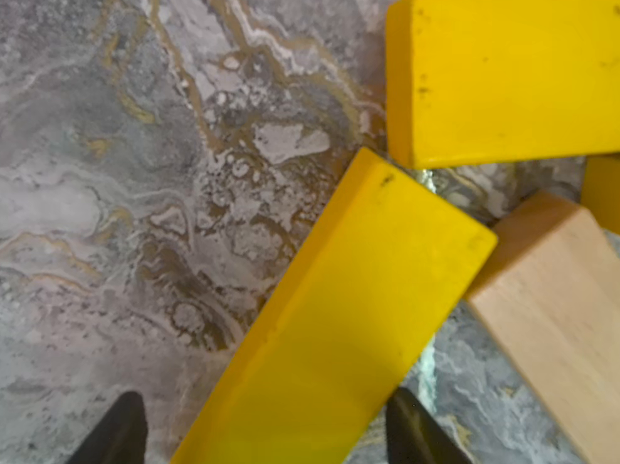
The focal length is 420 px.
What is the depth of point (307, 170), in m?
0.09
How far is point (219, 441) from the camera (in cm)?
8.7
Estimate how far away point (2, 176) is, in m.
0.09
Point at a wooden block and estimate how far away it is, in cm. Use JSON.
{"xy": [557, 300], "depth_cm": 8.6}
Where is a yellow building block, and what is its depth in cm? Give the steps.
Location: (390, 258)
Endpoints: (250, 329), (378, 410)
Apparent size = √((378 - 250)² + (410 - 329)²) = 151 px
True size ≈ 3.1 cm
Depth = focal length · true size / apparent size = 420 · 3.1 / 151 = 8.6 cm
